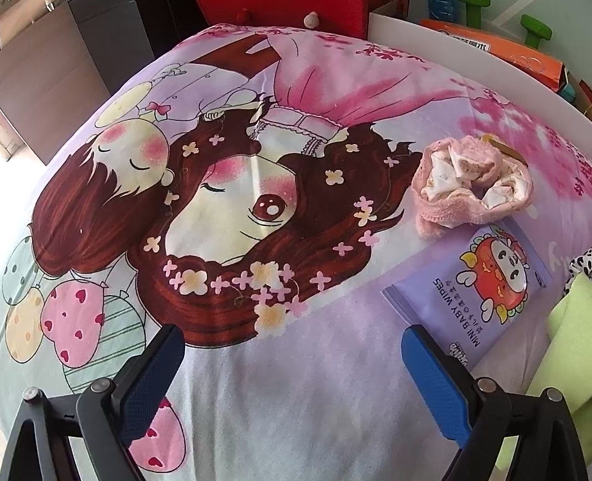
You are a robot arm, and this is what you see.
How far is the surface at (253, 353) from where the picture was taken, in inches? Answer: The depth is 4.9 inches.
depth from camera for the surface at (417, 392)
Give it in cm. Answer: It's 11.1 centimeters away.
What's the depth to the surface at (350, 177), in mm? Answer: It's about 173 millimeters away.
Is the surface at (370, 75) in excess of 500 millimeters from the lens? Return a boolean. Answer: false
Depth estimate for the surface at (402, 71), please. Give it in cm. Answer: Depth: 24.5 centimeters.
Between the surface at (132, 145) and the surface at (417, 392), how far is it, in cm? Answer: Looks like 25.2 centimeters.
